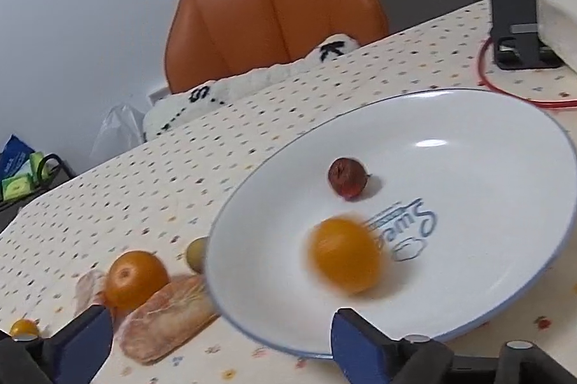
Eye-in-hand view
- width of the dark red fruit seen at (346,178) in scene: 1.0 in.
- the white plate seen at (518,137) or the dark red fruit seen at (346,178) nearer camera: The white plate.
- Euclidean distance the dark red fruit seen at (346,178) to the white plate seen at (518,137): 4.2 in.
